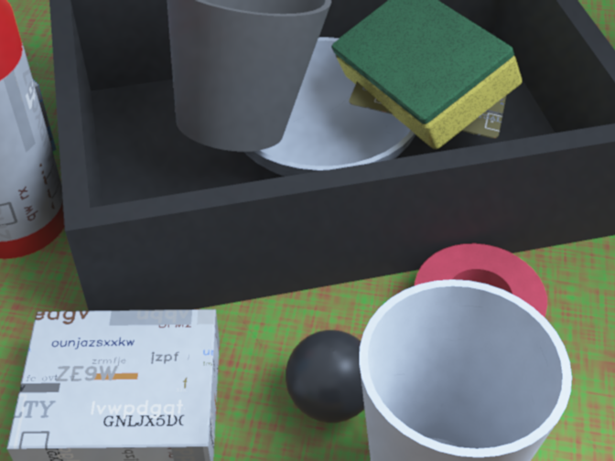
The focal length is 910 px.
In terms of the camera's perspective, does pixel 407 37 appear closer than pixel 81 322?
No

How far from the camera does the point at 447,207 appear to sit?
46.0cm

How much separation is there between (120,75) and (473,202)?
254mm

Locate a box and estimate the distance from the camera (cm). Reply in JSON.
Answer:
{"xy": [118, 387], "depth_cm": 41.2}

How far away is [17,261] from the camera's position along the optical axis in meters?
0.50

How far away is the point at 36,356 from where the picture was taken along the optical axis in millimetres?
422

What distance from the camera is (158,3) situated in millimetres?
552

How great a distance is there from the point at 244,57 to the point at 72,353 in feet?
0.54

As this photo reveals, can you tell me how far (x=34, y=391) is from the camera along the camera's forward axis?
410 millimetres

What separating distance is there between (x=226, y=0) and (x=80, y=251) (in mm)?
171

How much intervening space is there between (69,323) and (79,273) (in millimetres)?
24

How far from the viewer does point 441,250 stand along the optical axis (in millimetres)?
485

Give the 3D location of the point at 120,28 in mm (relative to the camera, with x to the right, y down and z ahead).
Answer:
(-115, -125, 559)

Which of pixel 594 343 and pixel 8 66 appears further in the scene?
pixel 594 343

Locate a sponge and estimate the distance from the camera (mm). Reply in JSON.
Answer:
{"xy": [427, 66], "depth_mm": 493}

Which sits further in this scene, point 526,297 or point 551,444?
point 526,297

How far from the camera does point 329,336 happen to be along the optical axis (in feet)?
1.36

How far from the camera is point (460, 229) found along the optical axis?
0.48 meters

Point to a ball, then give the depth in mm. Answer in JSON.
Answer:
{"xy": [326, 376], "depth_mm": 403}

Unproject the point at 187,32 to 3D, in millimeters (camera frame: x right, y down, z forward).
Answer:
(-59, -98, 448)
